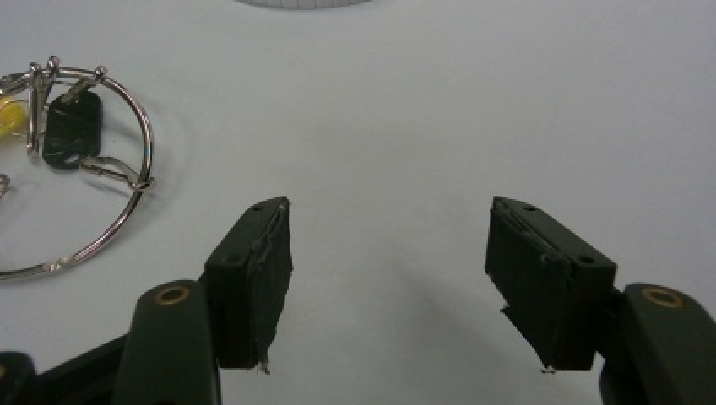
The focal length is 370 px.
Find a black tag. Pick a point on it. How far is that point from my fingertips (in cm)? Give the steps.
Where the fingertips would meet: at (386, 223), depth ≈ 11.2 cm
Black tag: at (73, 129), depth ≈ 16.3 cm
Forward = object depth - fingertip depth = 16.3 - 11.2 = 5.1 cm
Right of the fingertips ≈ -13.6 cm
Down from the fingertips ≈ -3.9 cm
Straight-line distance = sqrt(forward^2 + right^2 + down^2) = sqrt(5.1^2 + (-13.6)^2 + (-3.9)^2) = 15.0 cm
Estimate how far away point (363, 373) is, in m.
0.12
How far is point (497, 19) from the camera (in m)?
0.21
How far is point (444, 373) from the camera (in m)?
0.12
